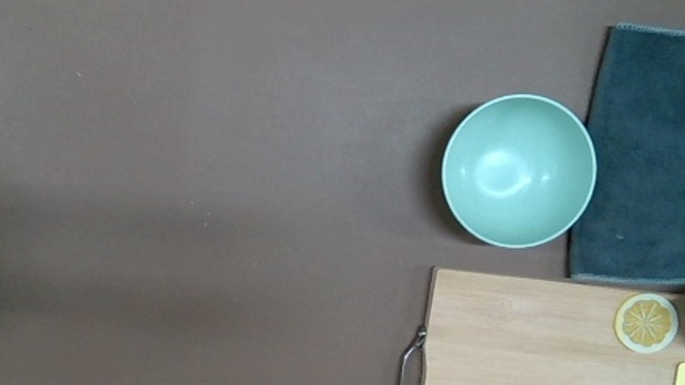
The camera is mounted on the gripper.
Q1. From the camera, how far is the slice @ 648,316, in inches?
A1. That's 22.6 in.

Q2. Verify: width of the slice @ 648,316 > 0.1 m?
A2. No

